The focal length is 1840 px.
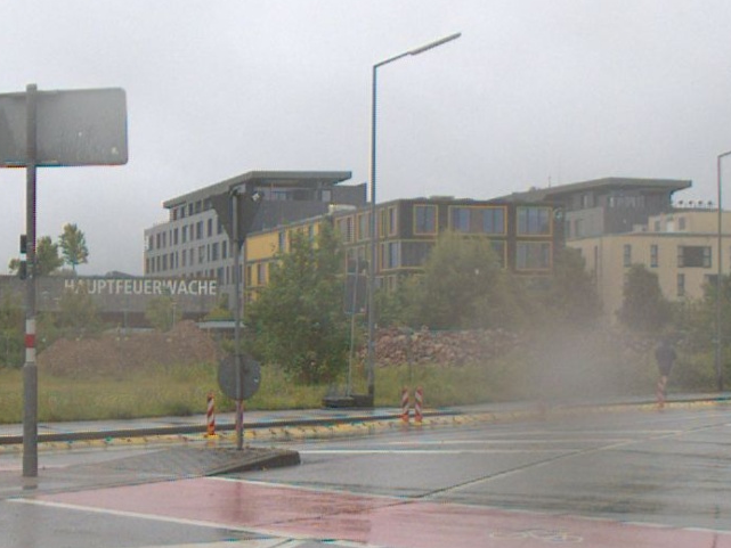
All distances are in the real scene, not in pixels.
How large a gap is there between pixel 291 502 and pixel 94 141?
4.57m

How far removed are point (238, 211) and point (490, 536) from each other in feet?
29.5

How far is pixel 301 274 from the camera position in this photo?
59904 millimetres

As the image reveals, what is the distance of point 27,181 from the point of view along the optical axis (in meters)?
20.4

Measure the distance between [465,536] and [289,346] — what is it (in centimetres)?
4236

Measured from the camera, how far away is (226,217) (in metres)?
24.3

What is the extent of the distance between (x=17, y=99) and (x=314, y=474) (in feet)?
19.2

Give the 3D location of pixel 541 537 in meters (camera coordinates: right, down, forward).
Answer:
(1.51, 2.19, 16.35)

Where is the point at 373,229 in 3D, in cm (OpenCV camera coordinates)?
(17, -109, 4756)

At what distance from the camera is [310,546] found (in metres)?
15.4

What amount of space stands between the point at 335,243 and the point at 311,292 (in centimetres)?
166

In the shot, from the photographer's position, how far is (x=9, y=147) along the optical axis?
20706 millimetres

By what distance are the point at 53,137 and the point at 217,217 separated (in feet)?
13.8

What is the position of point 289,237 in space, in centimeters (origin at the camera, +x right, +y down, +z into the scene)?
(-247, -112, 5953)

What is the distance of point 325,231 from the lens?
194 feet

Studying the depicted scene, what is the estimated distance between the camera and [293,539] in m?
15.5

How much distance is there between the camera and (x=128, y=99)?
66.5 ft

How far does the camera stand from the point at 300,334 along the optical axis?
58461 millimetres
